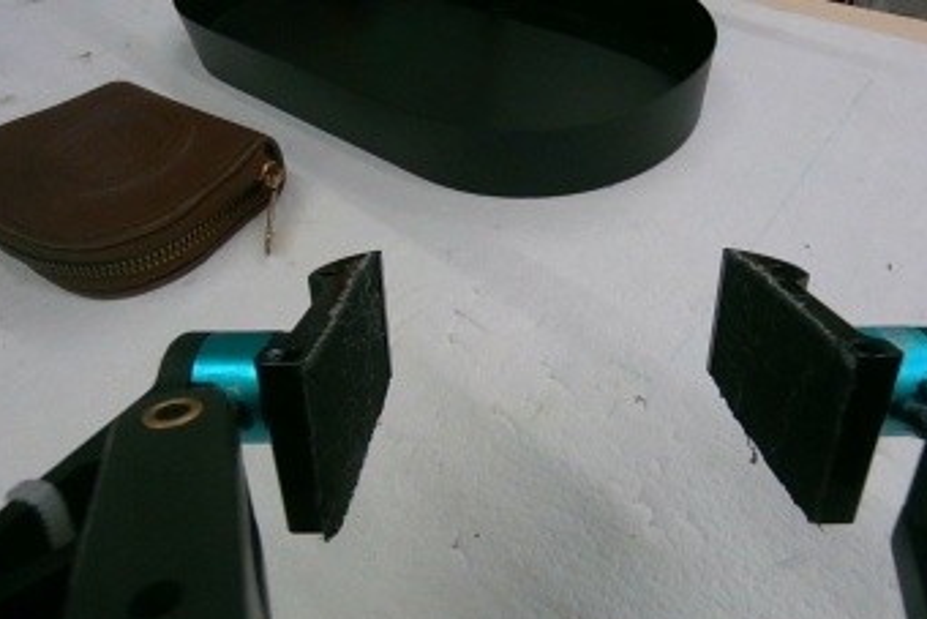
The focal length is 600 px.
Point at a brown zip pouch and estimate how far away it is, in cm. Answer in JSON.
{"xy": [113, 184], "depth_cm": 20.6}
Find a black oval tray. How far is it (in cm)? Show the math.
Pixel: (527, 96)
Edges: (263, 98), (702, 98)
Apparent span = 702 - 263 = 439 px
True span ≈ 19.8 cm
Distance = focal length · true span / apparent span = 600 · 19.8 / 439 = 27.1 cm
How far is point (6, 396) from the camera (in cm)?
18.1
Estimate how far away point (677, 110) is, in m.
0.22
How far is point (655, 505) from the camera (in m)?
0.14
